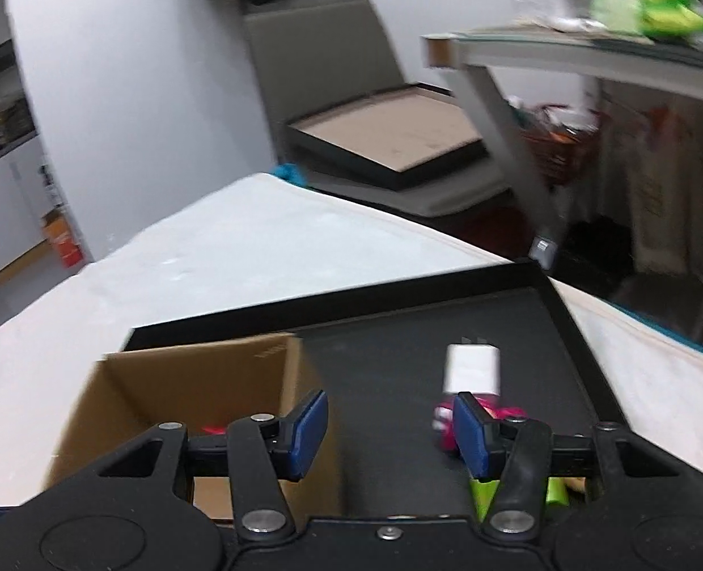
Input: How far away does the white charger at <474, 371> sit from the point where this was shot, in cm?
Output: Approx. 29 centimetres
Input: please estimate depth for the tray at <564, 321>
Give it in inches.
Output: Approx. 12 inches
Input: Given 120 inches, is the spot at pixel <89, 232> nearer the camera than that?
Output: Yes
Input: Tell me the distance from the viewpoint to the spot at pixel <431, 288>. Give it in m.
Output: Approx. 0.37 metres
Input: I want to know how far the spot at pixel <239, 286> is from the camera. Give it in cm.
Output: Approx. 49 centimetres
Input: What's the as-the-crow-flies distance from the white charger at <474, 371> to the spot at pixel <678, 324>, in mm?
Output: Approx. 645 millimetres
